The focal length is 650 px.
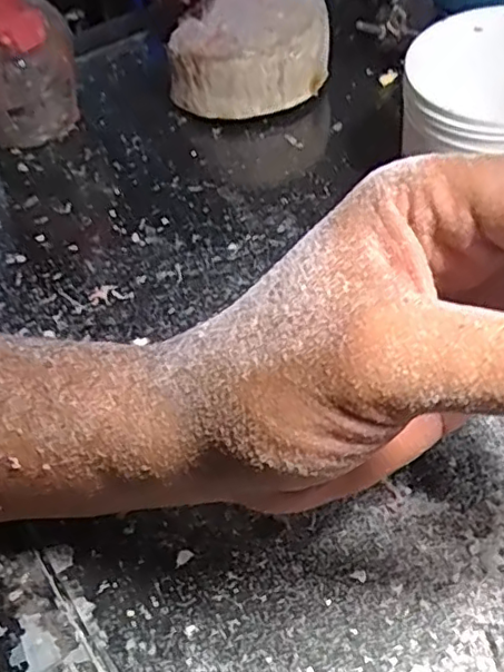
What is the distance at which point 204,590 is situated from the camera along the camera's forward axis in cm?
22.3

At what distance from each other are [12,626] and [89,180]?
10.02 inches

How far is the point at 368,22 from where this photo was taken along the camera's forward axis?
429mm

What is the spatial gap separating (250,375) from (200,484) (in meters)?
0.044

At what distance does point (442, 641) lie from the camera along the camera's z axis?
19.8cm

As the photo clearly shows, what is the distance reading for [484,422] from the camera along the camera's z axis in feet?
0.839

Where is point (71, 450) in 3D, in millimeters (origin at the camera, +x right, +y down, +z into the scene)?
(-50, 33, 186)

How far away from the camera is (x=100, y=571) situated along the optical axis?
234mm

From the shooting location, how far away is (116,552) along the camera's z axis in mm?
239

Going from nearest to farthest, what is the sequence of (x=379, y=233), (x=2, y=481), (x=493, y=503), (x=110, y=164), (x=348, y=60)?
(x=379, y=233)
(x=2, y=481)
(x=493, y=503)
(x=110, y=164)
(x=348, y=60)

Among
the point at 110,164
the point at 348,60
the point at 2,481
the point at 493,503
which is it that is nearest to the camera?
the point at 2,481

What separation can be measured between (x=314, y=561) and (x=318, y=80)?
29.6 cm

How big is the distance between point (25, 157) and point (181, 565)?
0.923 feet

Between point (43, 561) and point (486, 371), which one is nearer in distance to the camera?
point (486, 371)

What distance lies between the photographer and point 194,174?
0.391 meters

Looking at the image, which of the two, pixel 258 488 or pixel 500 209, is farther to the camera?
pixel 258 488

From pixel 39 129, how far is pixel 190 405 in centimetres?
30.5

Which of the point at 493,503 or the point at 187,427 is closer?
the point at 187,427

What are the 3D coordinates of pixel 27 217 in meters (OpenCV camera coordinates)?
(-0.118, -0.056, 0.385)

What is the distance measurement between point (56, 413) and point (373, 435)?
93mm

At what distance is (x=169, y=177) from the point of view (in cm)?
39.3

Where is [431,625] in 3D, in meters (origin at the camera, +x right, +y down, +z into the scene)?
(0.061, 0.099, 0.203)

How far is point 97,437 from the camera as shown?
0.181 meters
